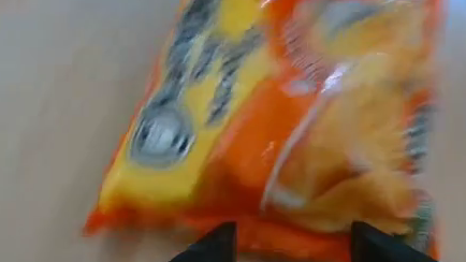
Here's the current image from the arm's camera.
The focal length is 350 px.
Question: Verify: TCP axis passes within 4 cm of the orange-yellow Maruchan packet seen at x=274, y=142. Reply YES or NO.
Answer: YES

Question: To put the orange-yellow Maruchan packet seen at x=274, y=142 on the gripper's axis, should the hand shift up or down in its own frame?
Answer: up

